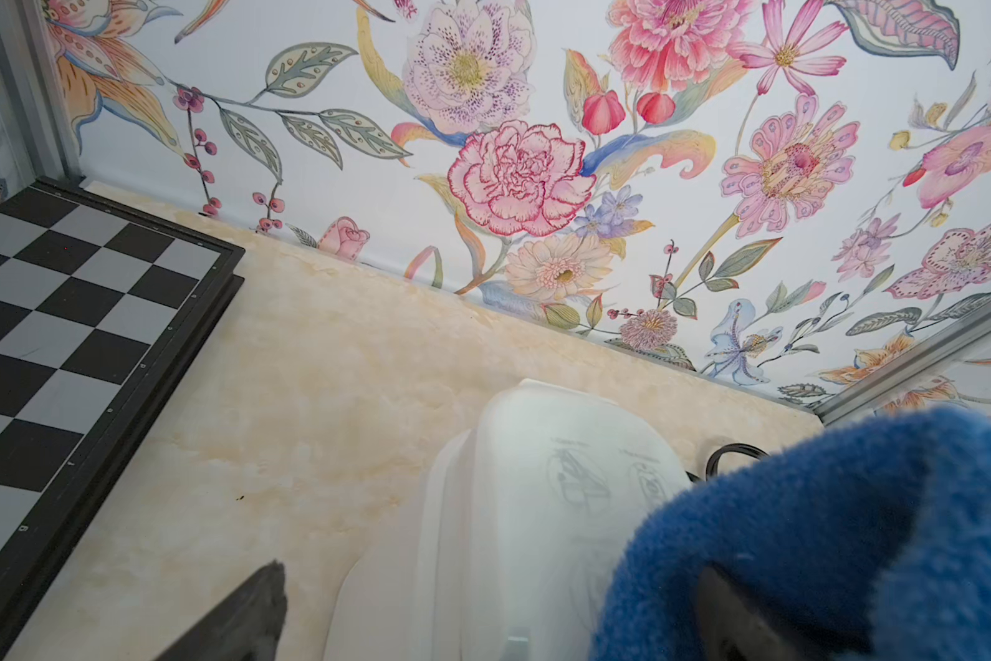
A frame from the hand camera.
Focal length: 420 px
- lateral correction for the chessboard at pixel (64, 305): Left.
- forward gap from fingertips along the gripper's axis to the chessboard at pixel (64, 305): 8.4 inches.
- side shift to align with the fluffy blue cloth at pixel (912, 531): Right by 2.5 inches.
- the fluffy blue cloth at pixel (912, 531) up/down offset (gripper frame): Up by 1.4 inches.
- the fluffy blue cloth at pixel (912, 531) distance from viewpoint: 2.5 inches.
